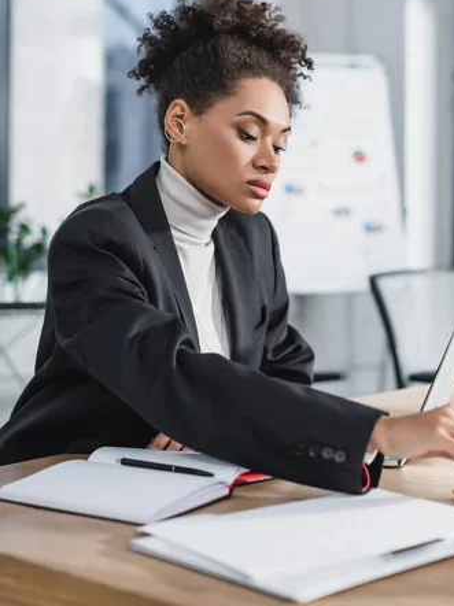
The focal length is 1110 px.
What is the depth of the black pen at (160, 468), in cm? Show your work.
Edges: (119, 461), (213, 474)
Physical size parallel to the image plane ~ 12.4 cm
Size in pixels = sqrt((213 - 119)**2 + (474 - 461)**2) = 95 px
Depth = focal length * physical size / size in pixels = 1110 * 12.4 / 95 = 144.9 cm
